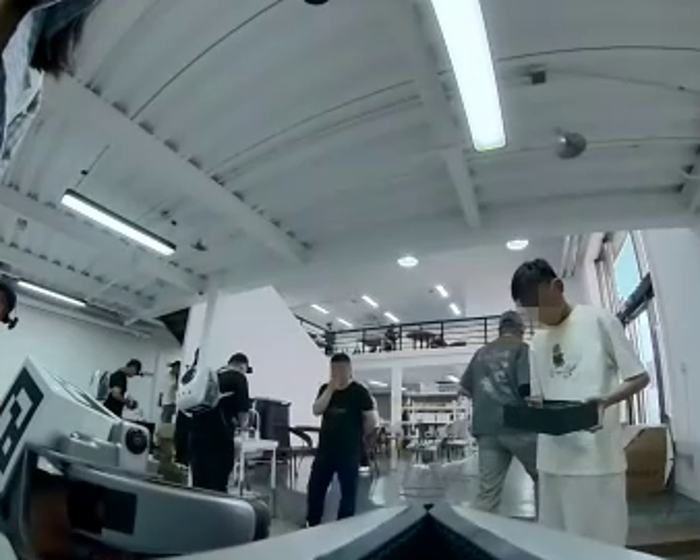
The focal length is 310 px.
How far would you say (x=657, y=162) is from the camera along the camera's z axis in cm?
160.8

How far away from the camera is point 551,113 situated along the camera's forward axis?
63.89 inches

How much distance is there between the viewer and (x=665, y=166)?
5.268 ft

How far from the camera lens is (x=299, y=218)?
307.7 centimetres

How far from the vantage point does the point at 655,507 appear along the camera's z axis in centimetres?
122.2

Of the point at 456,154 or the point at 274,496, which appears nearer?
the point at 456,154

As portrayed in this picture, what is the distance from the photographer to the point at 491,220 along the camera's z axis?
2482 millimetres

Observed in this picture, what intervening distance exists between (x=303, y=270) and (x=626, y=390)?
3.112m

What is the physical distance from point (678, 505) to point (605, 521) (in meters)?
1.866

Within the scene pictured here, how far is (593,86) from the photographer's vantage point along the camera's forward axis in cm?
137.2

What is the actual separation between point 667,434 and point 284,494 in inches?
145.97

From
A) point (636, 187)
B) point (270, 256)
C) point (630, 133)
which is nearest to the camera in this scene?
point (630, 133)

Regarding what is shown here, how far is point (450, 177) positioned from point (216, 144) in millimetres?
1701

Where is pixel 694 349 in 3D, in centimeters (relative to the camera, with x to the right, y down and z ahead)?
(286.6, 41.3, 161.0)

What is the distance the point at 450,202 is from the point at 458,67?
4.587ft

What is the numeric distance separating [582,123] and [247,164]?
2321mm

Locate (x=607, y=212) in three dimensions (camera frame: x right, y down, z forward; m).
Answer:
(1.976, -0.653, 2.003)

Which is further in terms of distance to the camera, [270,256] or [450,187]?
[270,256]

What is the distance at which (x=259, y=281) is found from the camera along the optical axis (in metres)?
3.778

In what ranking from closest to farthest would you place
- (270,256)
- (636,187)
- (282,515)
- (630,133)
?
(630,133)
(636,187)
(282,515)
(270,256)

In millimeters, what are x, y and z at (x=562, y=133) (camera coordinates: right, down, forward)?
(1095, -871, 1462)

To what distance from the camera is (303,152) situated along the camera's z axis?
2.300m

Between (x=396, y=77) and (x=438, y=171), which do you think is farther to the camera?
(x=438, y=171)
